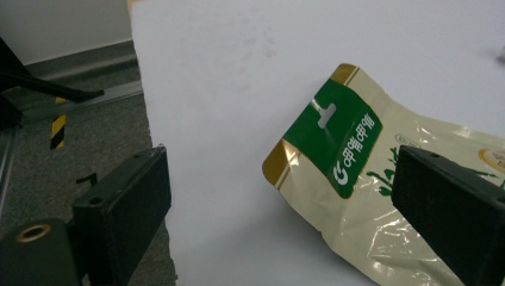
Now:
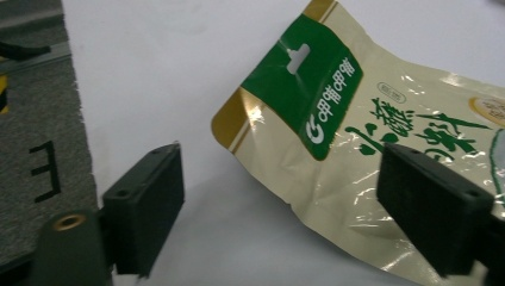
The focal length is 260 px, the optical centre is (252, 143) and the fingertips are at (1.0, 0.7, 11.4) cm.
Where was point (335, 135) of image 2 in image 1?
[358, 178]
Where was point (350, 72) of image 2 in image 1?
[371, 125]
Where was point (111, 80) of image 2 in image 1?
[174, 127]
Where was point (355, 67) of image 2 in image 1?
[375, 121]
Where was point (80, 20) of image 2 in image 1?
[151, 79]
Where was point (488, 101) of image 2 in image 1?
[498, 153]
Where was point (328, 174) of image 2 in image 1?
[352, 210]
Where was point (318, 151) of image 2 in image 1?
[343, 191]
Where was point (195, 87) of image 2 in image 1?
[243, 134]
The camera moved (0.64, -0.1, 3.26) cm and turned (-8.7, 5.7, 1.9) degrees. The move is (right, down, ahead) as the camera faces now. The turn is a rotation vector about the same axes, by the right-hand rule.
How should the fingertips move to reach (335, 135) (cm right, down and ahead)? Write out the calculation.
Match in image 1: (358, 178)
Lens distortion: small
Corrected for the turn = (358, 178) rotated by (8.7, -5.7, -1.9) degrees = (329, 135)
Disparity in x = 329 - 335 = -6 px, too small to triangulate
Estimated depth: about 13.5 cm
Right of the camera = (x - centre x) * depth / focal length = (335 - 252) * 13.5 / 260 = 4.3 cm
Down from the camera = (y - centre y) * depth / focal length = (135 - 143) * 13.5 / 260 = -0.4 cm
From the fingertips = (right, down, depth) - fingertips = (4.3, -0.4, 13.5) - (1.0, 0.7, 11.4) = (3.3, -1.1, 2.1) cm
Between the fingers? no
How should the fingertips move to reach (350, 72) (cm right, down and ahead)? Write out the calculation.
Match in image 1: (371, 125)
Lens distortion: small
Corrected for the turn = (371, 125) rotated by (8.7, -5.7, -1.9) degrees = (342, 83)
Disparity in y = 83 - 72 = 11 px
Pixels from centre = 83 - 143 = -60 px
Depth = (focal length * move down - pixels from centre * move ahead) / disparity = (260 * (-0.1) - (-60) * 3.26) / 11 = (-26 - (-195.6)) / 11 = 169.6 / 11 = 15.4 cm
Right of the camera = (x - centre x) * depth / focal length = (350 - 252) * 15.4 / 260 = 5.8 cm
Down from the camera = (y - centre y) * depth / focal length = (72 - 143) * 15.4 / 260 = -4.2 cm
From the fingertips = (right, down, depth) - fingertips = (5.8, -4.2, 15.4) - (1.0, 0.7, 11.4) = (4.8, -4.9, 4.0) cm
Between the fingers? no
